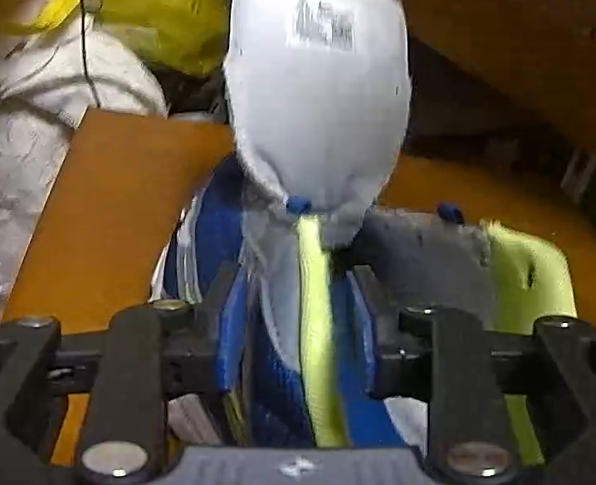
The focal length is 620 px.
(1) Which would the camera see as farther away: the spot at pixel [94, 433] or the low wooden table near [124, 188]?
Solution: The low wooden table near [124, 188]
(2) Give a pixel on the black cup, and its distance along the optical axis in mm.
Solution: I can't tell, because I don't see any black cup.
(3) How far off is the spot at pixel [103, 129] from the spot at pixel [439, 437], in mm?
Solution: 386 millimeters
